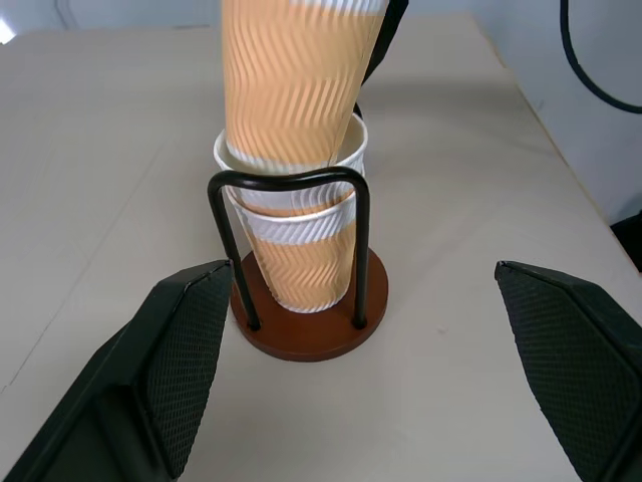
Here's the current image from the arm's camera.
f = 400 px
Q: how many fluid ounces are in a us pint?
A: 16 fluid ounces
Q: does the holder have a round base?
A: yes, its base is round.
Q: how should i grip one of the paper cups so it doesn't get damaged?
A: gently, without squeezing hard
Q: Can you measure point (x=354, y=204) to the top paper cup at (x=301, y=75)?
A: ~6.8 centimeters
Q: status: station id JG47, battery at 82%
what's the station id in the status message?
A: the station id is JG47.
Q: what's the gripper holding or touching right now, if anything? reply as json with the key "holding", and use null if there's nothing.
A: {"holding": null}
